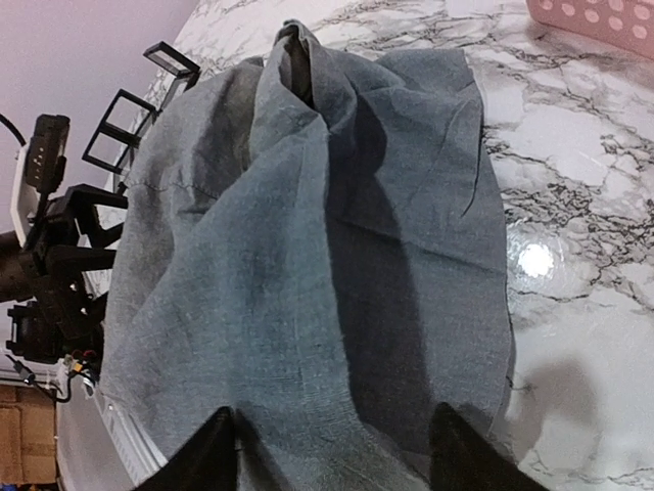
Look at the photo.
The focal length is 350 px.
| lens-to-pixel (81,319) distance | 0.20 m. |
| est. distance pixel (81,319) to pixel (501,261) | 0.27 m. |
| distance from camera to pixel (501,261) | 0.16 m. |
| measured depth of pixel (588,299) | 0.13 m. |
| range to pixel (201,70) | 0.42 m. |
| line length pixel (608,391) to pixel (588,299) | 0.05 m. |
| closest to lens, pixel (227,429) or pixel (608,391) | Pixel (227,429). |
